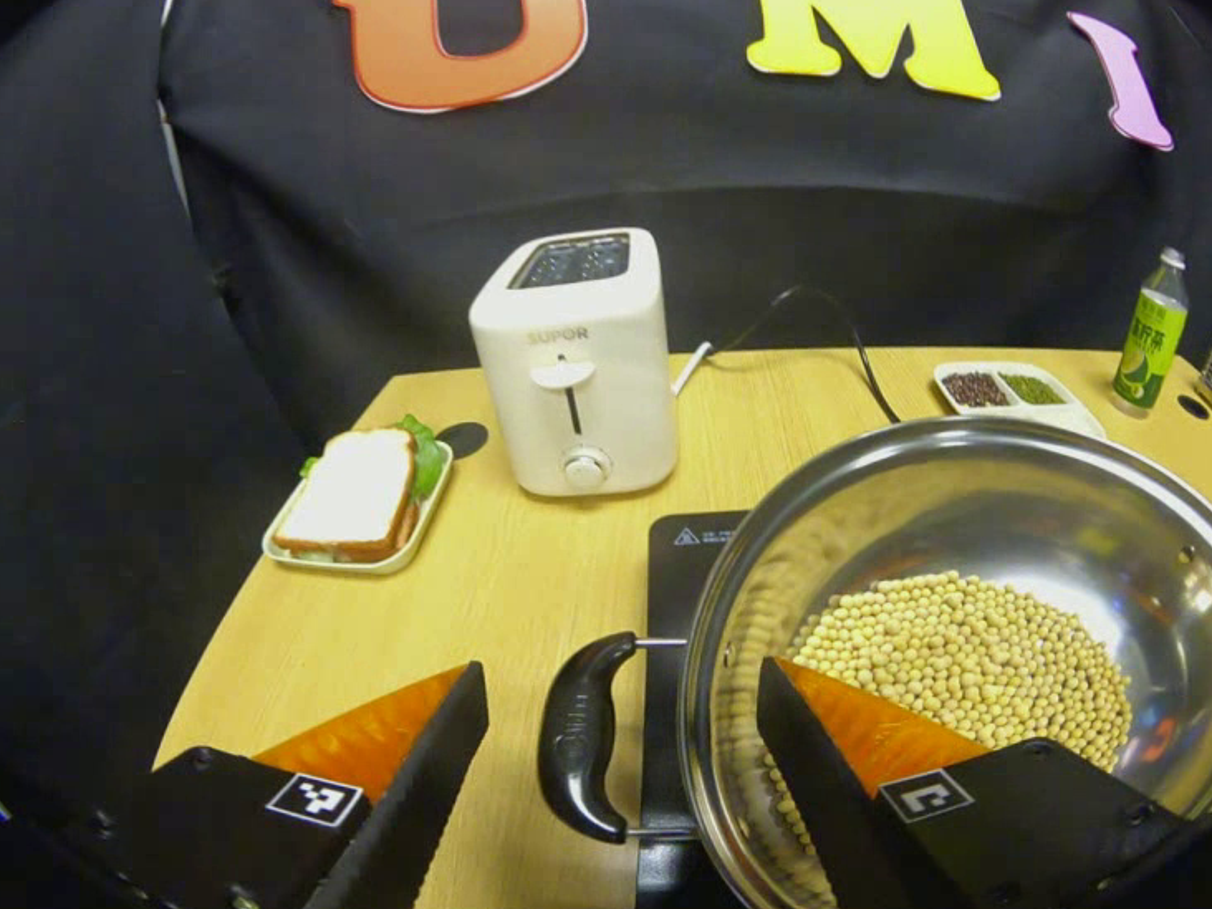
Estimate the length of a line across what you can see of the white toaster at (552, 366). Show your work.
Actual size ≈ 10.8 cm
Opposite edges: (485, 374), (666, 354)
Size in pixels = sqrt((666 - 485)^2 + (374 - 354)^2) = 182 px
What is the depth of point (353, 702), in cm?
23.6
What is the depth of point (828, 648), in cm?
19.5
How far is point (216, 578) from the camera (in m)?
0.50
